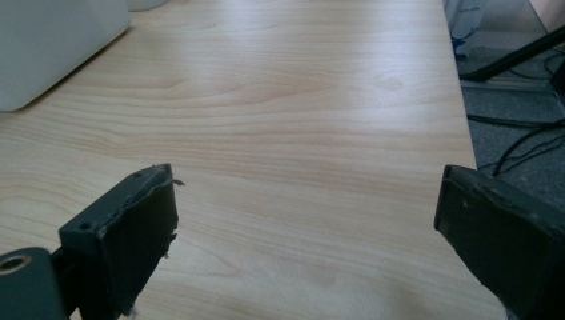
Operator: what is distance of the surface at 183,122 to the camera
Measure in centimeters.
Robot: 19.3
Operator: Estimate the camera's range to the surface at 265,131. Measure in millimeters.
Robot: 178
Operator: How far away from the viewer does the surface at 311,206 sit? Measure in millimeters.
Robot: 139
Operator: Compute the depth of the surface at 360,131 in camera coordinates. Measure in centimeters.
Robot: 16.9
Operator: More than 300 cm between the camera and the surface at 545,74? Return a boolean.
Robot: false
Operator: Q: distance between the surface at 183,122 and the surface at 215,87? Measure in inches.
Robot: 1.6
